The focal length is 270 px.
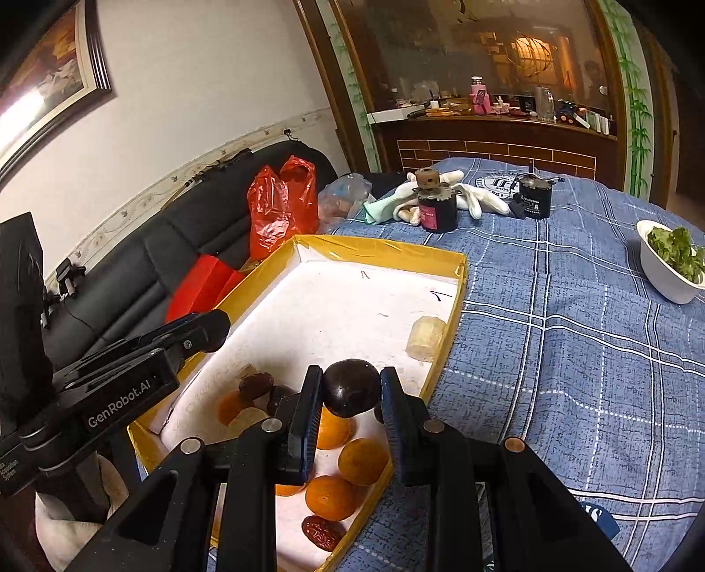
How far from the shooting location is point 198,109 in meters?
0.929

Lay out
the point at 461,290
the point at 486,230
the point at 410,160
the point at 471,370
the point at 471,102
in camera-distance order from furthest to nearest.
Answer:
the point at 410,160 → the point at 471,102 → the point at 486,230 → the point at 461,290 → the point at 471,370

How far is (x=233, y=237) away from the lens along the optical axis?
3.463 ft

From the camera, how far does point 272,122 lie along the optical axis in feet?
4.117

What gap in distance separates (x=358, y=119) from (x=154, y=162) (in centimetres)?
116.2

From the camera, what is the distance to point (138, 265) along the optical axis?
804 mm

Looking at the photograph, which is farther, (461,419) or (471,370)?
(471,370)

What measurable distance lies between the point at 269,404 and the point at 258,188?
0.830m

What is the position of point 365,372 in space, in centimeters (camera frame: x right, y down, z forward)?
(0.7, 2.9, 11.2)

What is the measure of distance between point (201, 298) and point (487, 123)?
4.065 ft

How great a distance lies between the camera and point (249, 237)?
1071mm

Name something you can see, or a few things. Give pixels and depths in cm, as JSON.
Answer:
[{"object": "red date", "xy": [322, 531], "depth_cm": 12.4}]

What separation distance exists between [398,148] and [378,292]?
4.004 feet

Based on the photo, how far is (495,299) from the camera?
0.817 ft

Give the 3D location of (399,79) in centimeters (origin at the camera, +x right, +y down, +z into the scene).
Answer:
(28.0, -122.2, 107.5)

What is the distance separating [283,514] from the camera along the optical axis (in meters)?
0.146

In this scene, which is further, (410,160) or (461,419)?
(410,160)

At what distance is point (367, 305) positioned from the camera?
0.285 metres
